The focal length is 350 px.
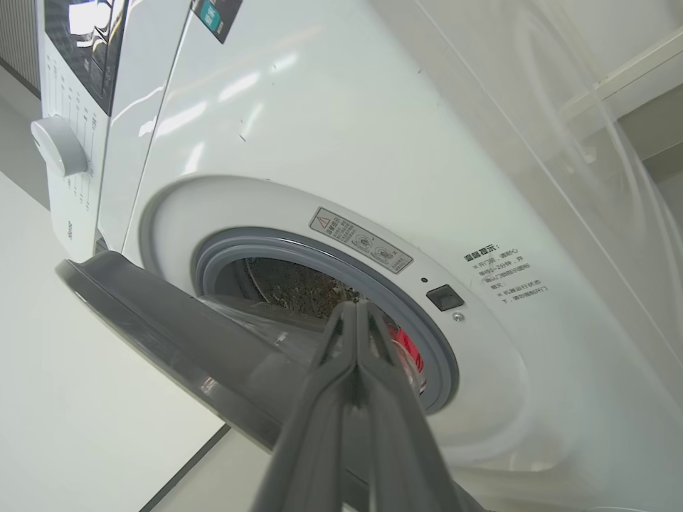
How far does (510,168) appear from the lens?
17.6 centimetres

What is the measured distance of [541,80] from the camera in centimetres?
28.6

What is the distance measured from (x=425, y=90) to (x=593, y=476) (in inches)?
14.58

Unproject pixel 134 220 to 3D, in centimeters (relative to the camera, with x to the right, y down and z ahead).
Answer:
(-21.6, -3.8, 35.9)

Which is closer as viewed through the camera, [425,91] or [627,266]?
[425,91]

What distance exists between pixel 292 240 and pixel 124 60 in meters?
0.171

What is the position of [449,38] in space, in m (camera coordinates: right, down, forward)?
(0.059, -0.118, 0.184)

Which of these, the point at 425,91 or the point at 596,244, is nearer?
the point at 425,91

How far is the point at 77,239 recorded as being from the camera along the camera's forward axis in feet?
1.547

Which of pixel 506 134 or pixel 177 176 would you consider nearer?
pixel 506 134

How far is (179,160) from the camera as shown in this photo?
10.35 inches

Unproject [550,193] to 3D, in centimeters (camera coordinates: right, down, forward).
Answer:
(12.1, -3.6, 19.6)

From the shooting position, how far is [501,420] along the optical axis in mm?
327

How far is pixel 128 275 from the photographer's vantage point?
19.8cm

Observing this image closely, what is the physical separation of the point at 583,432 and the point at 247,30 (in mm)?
364

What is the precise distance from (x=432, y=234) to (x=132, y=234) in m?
0.334

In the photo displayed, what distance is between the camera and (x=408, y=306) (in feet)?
0.948

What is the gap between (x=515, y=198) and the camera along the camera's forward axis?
0.175 metres

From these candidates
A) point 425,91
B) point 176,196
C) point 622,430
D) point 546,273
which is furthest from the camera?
point 176,196

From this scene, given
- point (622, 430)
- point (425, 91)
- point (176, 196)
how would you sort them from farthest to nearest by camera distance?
point (176, 196) → point (622, 430) → point (425, 91)

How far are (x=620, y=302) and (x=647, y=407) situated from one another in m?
0.081

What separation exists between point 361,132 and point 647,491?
385mm

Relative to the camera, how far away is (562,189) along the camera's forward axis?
8.36 inches
